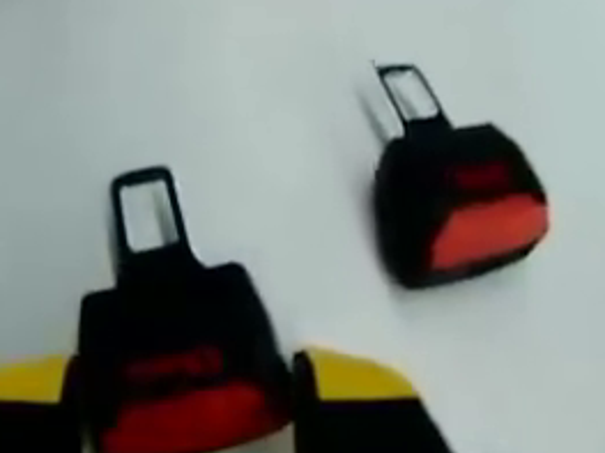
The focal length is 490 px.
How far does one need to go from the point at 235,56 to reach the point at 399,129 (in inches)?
3.01

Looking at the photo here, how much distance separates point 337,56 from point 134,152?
9.9 centimetres

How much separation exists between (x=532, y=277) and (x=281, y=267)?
0.294 feet

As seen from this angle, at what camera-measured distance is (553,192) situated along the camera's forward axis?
18.0 cm

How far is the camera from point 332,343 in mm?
142

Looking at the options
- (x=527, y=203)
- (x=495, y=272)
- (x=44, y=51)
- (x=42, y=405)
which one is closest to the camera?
(x=42, y=405)

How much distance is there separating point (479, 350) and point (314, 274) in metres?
0.060

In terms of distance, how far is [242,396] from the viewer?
11.1 cm

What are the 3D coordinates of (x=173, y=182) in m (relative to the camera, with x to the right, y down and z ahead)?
(-0.042, -0.014, 0.155)

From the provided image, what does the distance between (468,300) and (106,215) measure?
0.123m

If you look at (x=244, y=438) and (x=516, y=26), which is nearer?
(x=244, y=438)

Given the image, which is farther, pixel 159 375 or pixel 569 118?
pixel 569 118

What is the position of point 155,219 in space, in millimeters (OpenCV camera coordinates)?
(-48, -2, 154)

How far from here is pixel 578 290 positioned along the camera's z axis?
15.9 centimetres

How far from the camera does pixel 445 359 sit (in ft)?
0.469

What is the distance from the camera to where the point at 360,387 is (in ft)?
0.325

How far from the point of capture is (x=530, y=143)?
0.630 ft

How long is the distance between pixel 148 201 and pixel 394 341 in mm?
92

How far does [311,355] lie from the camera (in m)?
0.113

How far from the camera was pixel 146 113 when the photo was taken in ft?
0.581

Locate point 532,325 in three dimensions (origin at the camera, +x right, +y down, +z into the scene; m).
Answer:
(0.080, 0.035, 0.151)

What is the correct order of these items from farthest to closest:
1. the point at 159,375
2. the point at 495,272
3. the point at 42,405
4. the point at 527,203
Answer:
the point at 495,272, the point at 527,203, the point at 159,375, the point at 42,405

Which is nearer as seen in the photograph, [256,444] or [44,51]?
[256,444]
